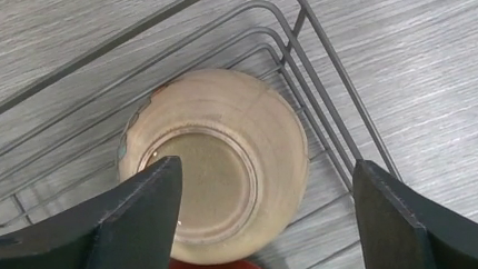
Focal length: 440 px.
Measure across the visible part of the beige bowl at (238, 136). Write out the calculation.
Actual span ≈ 9.6 cm
Edge pixels: (167, 85), (270, 239)
Span in pixels = √((270 - 167)² + (239 - 85)²) = 185 px
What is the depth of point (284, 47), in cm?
28.9
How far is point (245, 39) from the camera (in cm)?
28.9
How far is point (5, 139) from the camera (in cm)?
29.6
